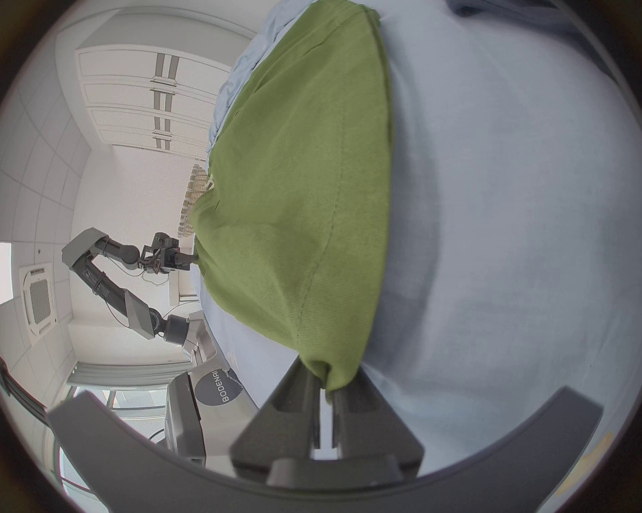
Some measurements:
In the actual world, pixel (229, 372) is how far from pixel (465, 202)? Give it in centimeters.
32.8
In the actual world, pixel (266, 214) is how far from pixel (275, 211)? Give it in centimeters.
1.1
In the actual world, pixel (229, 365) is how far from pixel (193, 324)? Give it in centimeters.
25.9
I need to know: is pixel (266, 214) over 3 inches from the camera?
yes
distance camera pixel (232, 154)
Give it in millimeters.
148
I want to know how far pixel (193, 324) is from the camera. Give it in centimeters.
39.8
